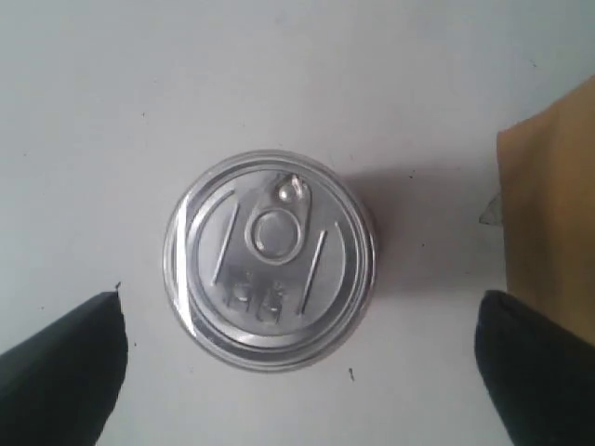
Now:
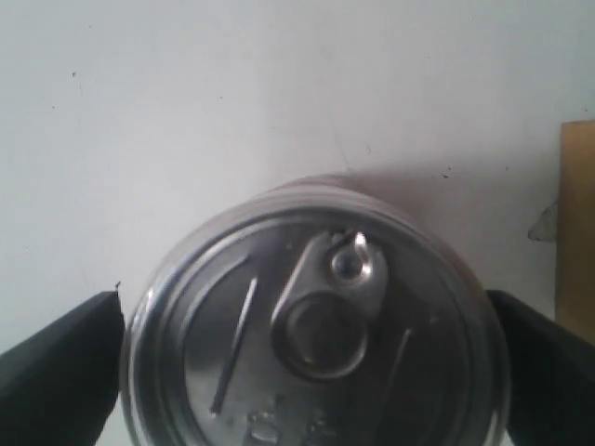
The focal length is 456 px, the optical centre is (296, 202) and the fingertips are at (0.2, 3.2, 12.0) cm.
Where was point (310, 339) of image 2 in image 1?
[269, 237]
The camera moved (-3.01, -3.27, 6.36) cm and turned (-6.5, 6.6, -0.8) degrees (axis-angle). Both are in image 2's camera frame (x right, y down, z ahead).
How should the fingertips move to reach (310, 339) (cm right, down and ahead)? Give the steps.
In image 1: (269, 237)
Lens distortion: small
Corrected for the turn = (269, 237) rotated by (6.5, -6.6, 0.8) degrees = (216, 185)
Shift in y = 185 - 339 = -154 px
Pixels from centre = 185 - 202 = -17 px
Depth = (focal length * move down - pixels from centre * move ahead) / shift = (456 * (-3.27) - (-17) * 6.36) / (-154) = (-1491.12 - (-108.12)) / (-154) = -1383 / (-154) = 9.0 cm
Right of the camera = (x - centre x) * depth / focal length = (310 - 296) * 9.0 / 456 = 0.3 cm
Down from the camera = (y - centre y) * depth / focal length = (339 - 202) * 9.0 / 456 = 2.7 cm
Offset = (right, down, depth) - fingertips = (0.3, 2.7, 9.0) - (0.2, 3.2, 12.0) = (0.1, -0.5, -3.0) cm
Is that point where the fingertips would close? maybe
